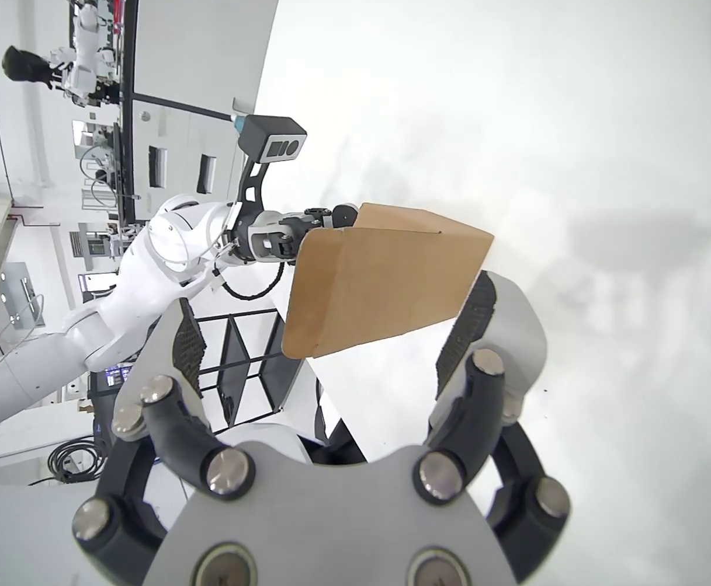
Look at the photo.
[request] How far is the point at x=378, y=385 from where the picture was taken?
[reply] Roughly 35.2 centimeters.
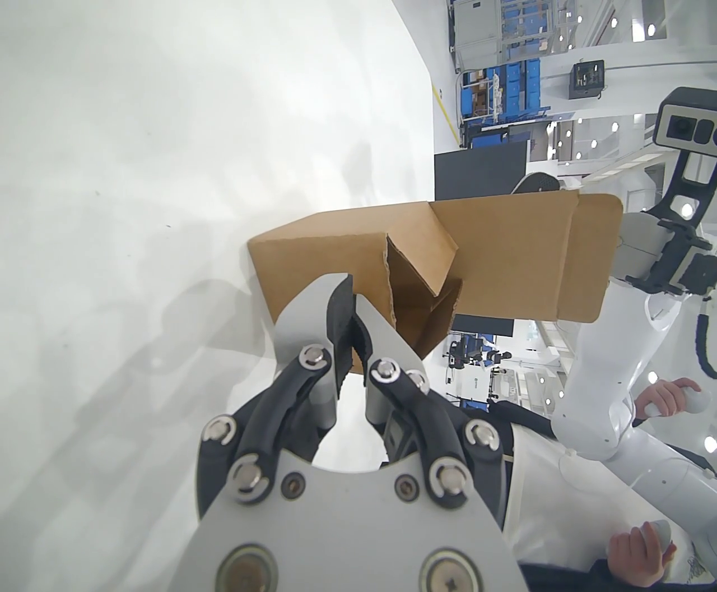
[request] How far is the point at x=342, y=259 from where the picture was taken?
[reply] Roughly 13.3 centimeters.
